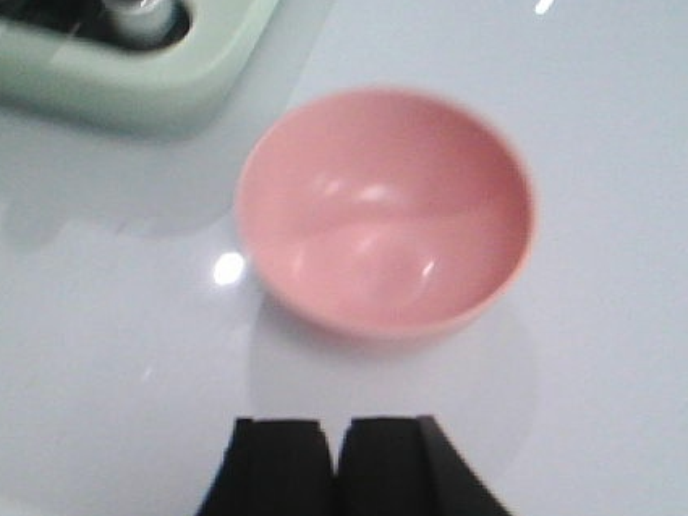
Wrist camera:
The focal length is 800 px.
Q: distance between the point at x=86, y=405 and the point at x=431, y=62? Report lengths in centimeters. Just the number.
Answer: 29
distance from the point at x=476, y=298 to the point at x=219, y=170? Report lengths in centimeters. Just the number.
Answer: 16
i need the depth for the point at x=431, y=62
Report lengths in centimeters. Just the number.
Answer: 50
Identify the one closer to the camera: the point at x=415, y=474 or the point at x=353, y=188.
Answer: point at x=415, y=474
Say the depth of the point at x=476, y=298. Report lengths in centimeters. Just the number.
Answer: 36
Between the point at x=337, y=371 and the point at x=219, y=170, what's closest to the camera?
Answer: point at x=337, y=371
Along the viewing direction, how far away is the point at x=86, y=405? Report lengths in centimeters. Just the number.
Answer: 36
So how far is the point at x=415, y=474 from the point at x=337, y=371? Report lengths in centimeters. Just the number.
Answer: 28
